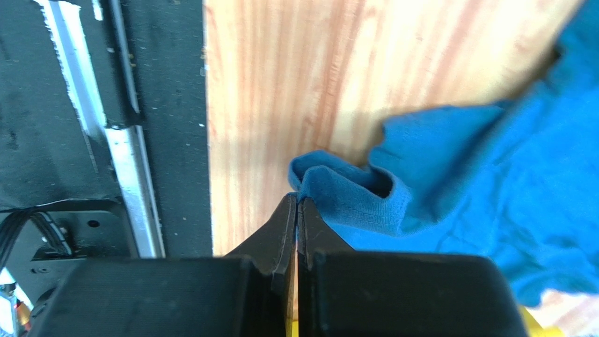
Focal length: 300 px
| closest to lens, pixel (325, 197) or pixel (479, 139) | Pixel (325, 197). |
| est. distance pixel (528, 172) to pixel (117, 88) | 10 inches. |
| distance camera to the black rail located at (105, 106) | 6 inches. |
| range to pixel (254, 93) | 6 inches. |
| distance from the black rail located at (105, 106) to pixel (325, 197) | 4 inches. |
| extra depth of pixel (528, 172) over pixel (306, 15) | 3 inches. |
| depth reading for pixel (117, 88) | 5 inches. |
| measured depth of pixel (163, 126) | 7 inches. |
